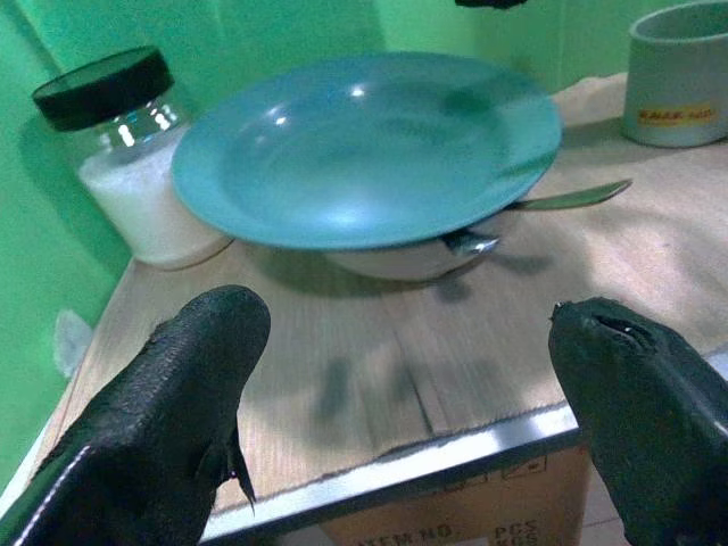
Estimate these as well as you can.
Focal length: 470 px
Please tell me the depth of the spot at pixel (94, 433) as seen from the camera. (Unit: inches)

2.2 in

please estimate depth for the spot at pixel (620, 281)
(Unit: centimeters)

25.2 cm

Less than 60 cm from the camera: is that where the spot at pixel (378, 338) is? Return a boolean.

True

